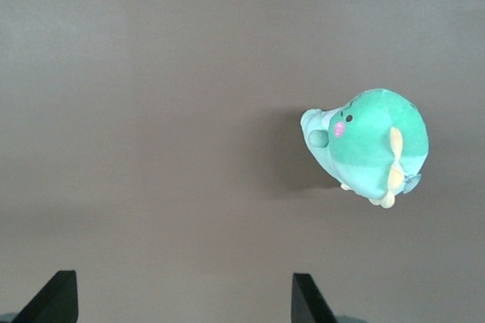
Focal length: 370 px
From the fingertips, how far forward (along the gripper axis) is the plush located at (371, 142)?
Approximately 224 millimetres.
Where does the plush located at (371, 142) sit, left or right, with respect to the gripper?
Right.
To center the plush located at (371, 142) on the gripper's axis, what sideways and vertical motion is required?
Right by 180 millimetres, up by 41 millimetres.
